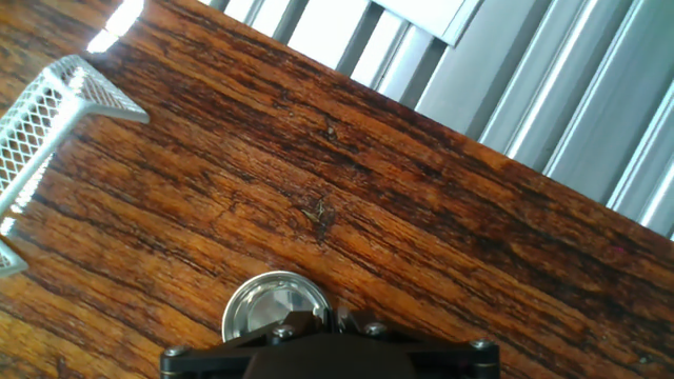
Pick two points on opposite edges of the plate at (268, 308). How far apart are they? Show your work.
Actual span ~ 5.9 cm
Opposite edges: (224, 309), (324, 295)
Span in pixels = sqrt((324 - 224)**2 + (309 - 295)**2) = 101 px
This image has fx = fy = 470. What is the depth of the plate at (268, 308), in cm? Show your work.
Depth = focal length * actual span / span in pixels = 470 * 5.9 / 101 = 27.5 cm
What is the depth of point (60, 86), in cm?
21.6
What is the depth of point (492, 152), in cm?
27.0
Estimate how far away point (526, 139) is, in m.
0.270
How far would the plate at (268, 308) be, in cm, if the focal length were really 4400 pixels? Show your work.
Depth = focal length * actual span / span in pixels = 4400 * 5.9 / 101 = 257.0 cm
